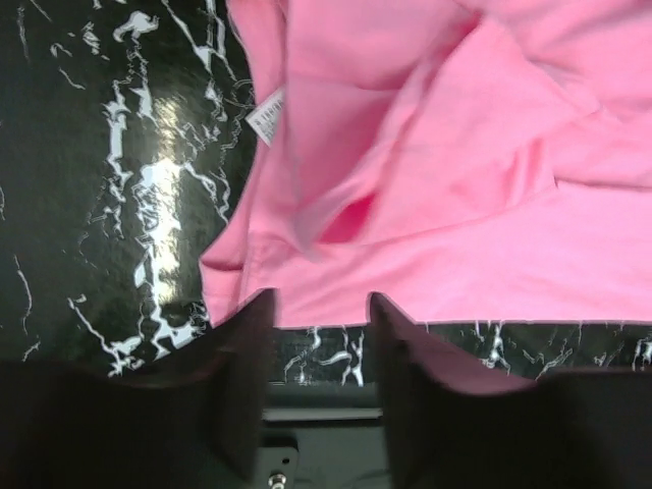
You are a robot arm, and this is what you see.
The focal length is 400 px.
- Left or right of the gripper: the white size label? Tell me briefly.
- left
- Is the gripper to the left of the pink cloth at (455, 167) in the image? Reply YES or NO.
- YES
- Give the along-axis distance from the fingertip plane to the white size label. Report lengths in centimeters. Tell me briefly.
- 12.5 cm or so.
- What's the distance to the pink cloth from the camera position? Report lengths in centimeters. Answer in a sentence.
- I'd say 26.1 cm.
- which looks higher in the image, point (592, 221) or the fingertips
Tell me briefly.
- Point (592, 221) is higher in the image.
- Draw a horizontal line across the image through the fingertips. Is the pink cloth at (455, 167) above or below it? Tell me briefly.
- In the image, the pink cloth at (455, 167) is above the fingertips.
